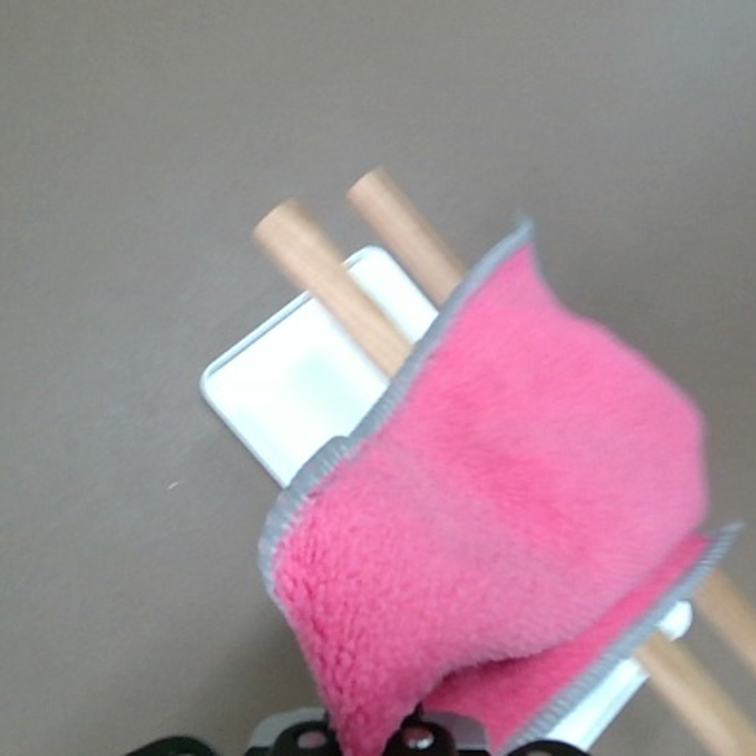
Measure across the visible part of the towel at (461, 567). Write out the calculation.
Real span ≈ 7.7 cm
Opposite edges: (344, 439), (579, 696)
Span in pixels = √((579 − 344)² + (696 − 439)²) = 348 px
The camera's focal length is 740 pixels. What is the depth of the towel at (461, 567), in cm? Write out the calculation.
Depth = focal length × real span ÷ span in pixels = 740 × 7.7 ÷ 348 = 16.4 cm
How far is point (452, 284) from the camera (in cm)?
35.3
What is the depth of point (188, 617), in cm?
30.3
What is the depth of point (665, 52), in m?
0.414
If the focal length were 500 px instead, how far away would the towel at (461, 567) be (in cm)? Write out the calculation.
Depth = focal length × real span ÷ span in pixels = 500 × 7.7 ÷ 348 = 11.1 cm
